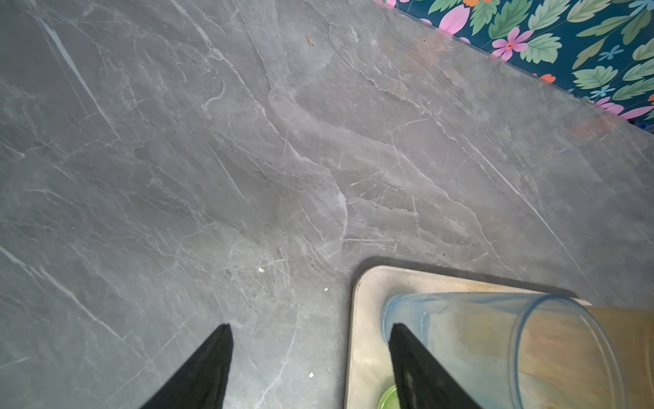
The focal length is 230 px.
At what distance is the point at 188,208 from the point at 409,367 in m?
0.217

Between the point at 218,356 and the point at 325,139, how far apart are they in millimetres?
240

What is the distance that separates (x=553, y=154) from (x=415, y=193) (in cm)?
30.8

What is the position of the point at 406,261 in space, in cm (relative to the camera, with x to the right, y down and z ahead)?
(11.0, 6.2, 27.4)

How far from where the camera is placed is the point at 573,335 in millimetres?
144

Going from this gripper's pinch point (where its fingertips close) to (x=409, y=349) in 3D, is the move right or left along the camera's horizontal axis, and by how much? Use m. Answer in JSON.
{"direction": "right", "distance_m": 0.033}

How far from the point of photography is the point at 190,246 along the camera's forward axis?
21.5cm

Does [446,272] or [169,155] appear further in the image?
[446,272]

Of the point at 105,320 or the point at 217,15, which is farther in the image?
the point at 217,15

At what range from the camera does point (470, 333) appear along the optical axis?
0.144 metres

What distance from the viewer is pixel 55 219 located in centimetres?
19.2

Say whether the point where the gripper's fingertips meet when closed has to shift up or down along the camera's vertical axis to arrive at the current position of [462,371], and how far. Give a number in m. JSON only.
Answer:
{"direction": "down", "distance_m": 0.045}

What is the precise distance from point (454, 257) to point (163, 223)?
334 mm

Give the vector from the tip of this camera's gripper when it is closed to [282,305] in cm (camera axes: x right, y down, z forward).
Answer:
(-3.1, 4.0, 13.2)

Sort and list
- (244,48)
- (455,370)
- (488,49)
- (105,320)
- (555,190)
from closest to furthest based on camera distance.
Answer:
(455,370) < (105,320) < (244,48) < (555,190) < (488,49)

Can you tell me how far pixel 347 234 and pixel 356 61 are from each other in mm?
230

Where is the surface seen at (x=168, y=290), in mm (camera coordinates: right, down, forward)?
(-129, 69, 203)

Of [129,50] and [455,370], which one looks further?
[129,50]

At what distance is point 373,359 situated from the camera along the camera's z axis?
0.235 m

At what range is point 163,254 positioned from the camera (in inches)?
8.19

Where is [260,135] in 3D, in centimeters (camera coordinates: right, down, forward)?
(-6.1, -7.5, 25.9)

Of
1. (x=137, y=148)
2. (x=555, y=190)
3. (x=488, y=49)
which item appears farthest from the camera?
(x=488, y=49)

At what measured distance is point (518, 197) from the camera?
1.152 feet

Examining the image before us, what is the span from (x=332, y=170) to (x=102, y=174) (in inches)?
8.82

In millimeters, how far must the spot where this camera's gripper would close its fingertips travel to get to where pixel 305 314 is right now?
145

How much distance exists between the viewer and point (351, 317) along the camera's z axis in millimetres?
237

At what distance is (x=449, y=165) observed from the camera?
32.6 cm
